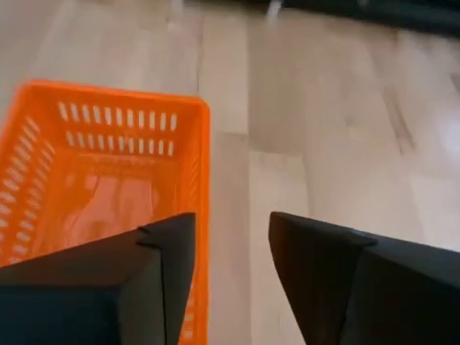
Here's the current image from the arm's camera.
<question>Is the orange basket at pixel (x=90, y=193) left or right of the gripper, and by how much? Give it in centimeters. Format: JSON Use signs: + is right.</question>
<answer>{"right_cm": -10}</answer>
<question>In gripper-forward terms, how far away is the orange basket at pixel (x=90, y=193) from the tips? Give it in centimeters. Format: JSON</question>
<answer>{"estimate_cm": 12}</answer>
